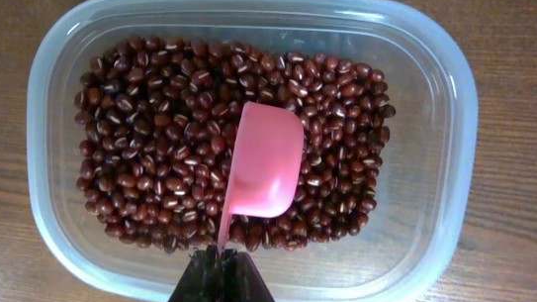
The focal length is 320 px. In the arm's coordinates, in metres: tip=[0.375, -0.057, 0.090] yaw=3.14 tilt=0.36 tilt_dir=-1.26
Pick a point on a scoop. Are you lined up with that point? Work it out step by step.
Scoop: pixel (268, 141)
Spot straight below the gripper: (241, 214)
Offset right in the picture ~ 0.012 m
Offset up in the picture ~ 0.036 m
Picture right, in the arm's axes = (cos(yaw), sin(yaw)) = (cos(3.14), sin(3.14)) = (-1.000, 0.002)
Picture up, in the arm's axes = (-sin(yaw), cos(yaw)) = (-0.002, -1.000)
Move = offset right * picture right + offset up * picture up = 0.012 * (-1.000, 0.002) + 0.036 * (-0.002, -1.000) = (-0.012, -0.036) m
Goal = tip + move = (0.375, -0.057) + (-0.012, -0.036) = (0.363, -0.093) m
Distance to move = sqrt((-0.012)**2 + (-0.036)**2) = 0.038 m
Lined up (within 0.02 m)? 0.038 >= 0.02, so no
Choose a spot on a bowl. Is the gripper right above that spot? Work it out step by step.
Bowl: pixel (370, 270)
Spot straight below the gripper: (241, 214)
Offset right in the picture ~ 0.073 m
Offset up in the picture ~ -0.043 m
Picture right, in the arm's axes = (cos(yaw), sin(yaw)) = (cos(3.14), sin(3.14)) = (-1.000, 0.002)
Picture up, in the arm's axes = (-sin(yaw), cos(yaw)) = (-0.002, -1.000)
Move = offset right * picture right + offset up * picture up = 0.073 * (-1.000, 0.002) + (-0.043) * (-0.002, -1.000) = (-0.073, 0.043) m
Goal = tip + move = (0.375, -0.057) + (-0.073, 0.043) = (0.302, -0.014) m
Distance to move = sqrt((-0.073)**2 + 0.043**2) = 0.085 m
Lined up (within 0.02 m)? 0.085 >= 0.02, so no
